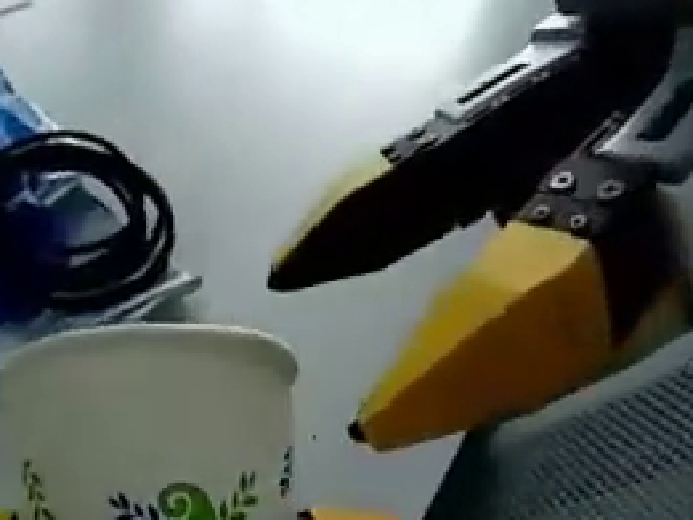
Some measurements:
The picture puts the surface at (333, 412) at a depth of 0.237 m.
From the lens, the surface at (439, 425) is about 0.088 m away.
Looking at the surface at (431, 481) and the surface at (280, 27), the one further back is the surface at (280, 27).
Measured from the camera, the surface at (593, 481) is 0.193 m away.
